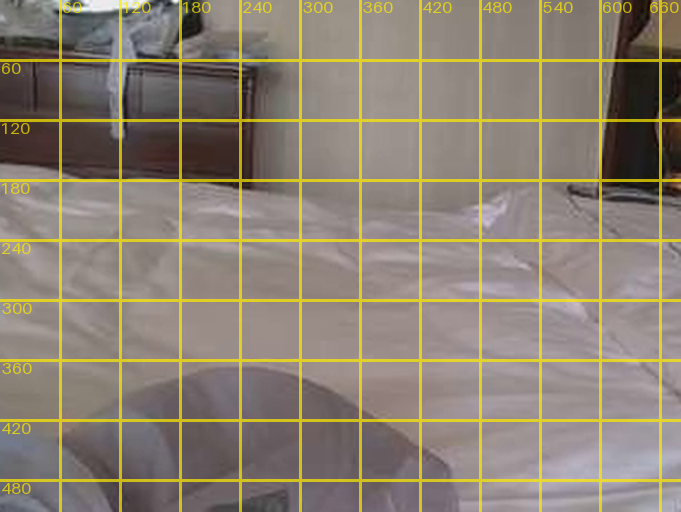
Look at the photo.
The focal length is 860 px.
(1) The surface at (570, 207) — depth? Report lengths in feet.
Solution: 5.3
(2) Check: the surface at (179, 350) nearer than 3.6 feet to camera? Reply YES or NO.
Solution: YES
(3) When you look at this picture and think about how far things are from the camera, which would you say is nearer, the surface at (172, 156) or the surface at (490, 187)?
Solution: surface at (172, 156)
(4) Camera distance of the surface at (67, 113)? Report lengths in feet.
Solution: 10.8
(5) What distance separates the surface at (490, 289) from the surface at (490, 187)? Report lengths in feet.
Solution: 9.6
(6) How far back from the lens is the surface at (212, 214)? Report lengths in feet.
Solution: 5.2
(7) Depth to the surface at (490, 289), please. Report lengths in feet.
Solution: 3.6
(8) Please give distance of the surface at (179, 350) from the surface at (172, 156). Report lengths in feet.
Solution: 8.5
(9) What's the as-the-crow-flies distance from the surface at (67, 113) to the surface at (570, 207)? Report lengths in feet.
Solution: 7.3
